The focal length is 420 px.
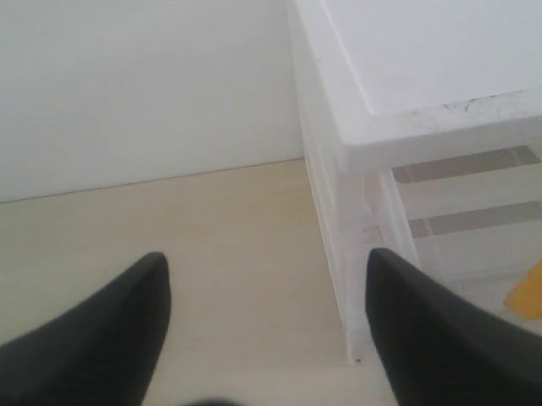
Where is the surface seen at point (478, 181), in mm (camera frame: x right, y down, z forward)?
(135, -2, 271)

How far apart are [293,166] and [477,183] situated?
30.1cm

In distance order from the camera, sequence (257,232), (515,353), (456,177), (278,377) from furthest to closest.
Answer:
1. (257,232)
2. (278,377)
3. (456,177)
4. (515,353)

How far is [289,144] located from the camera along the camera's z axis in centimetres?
53.7

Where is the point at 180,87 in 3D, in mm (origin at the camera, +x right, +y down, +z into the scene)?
(-99, -108, 466)

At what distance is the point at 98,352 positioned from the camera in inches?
2.97

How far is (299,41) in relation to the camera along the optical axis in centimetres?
34.1

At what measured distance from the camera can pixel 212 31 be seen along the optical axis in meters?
0.42

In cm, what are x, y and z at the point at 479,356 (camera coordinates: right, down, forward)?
(3.0, 2.5, 6.0)

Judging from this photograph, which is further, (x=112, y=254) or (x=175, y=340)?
(x=112, y=254)

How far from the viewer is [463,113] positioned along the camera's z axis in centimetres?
20.6

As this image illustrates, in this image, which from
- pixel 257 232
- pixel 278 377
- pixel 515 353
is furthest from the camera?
pixel 257 232

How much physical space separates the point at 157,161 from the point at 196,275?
0.17m

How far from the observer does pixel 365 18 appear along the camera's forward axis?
11.63 inches

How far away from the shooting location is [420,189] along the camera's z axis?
280 millimetres

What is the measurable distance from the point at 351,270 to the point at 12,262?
42.1 cm

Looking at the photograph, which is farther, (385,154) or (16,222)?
(16,222)

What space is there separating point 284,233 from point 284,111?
0.476 ft

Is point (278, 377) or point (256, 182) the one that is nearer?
point (278, 377)

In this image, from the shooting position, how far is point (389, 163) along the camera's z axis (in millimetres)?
208

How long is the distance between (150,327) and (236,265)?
0.36m

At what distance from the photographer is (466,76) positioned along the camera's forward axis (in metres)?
0.23

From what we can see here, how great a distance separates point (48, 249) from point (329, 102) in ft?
1.40
